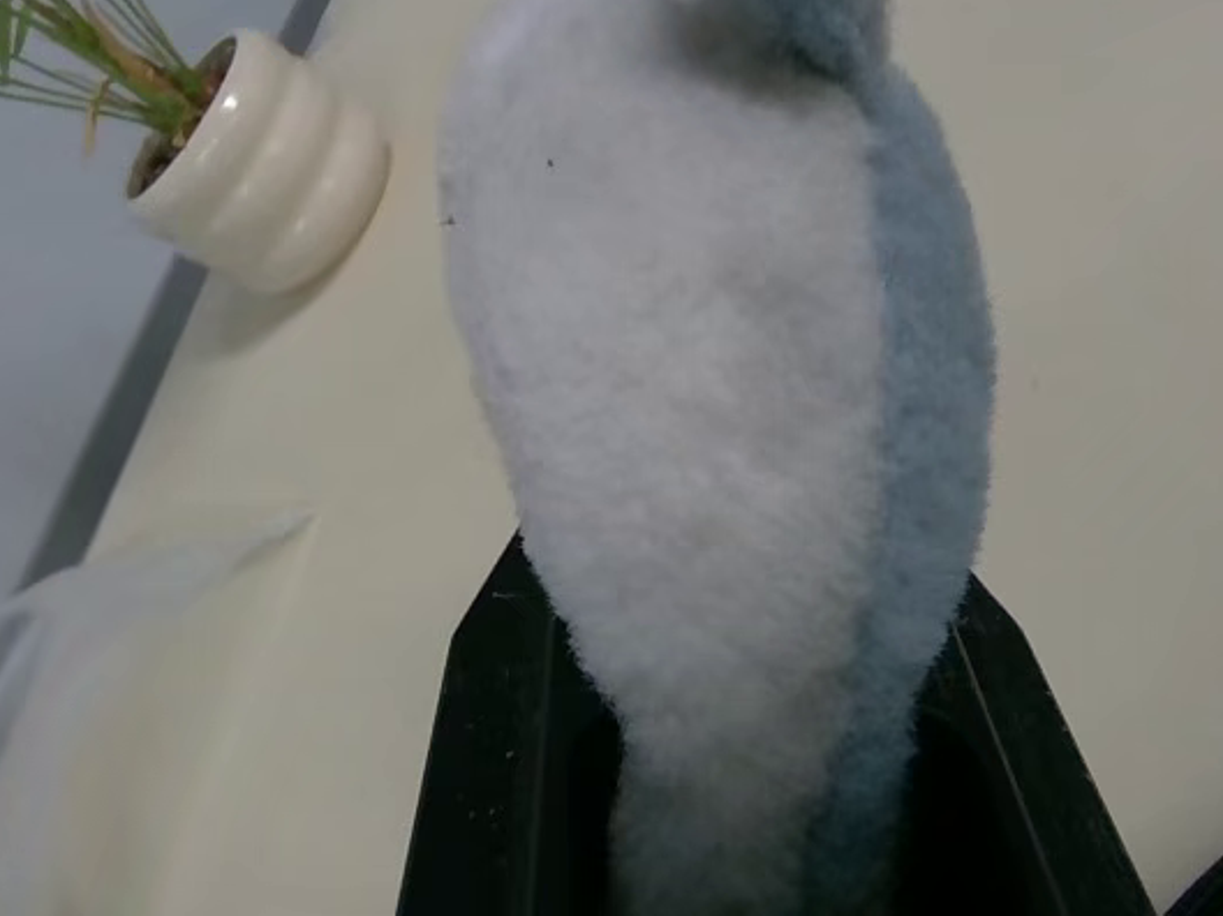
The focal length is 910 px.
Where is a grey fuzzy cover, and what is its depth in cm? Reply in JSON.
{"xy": [717, 274], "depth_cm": 6.0}
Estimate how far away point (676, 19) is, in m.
0.064
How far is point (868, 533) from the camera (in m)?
0.058
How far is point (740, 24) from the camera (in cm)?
6.2
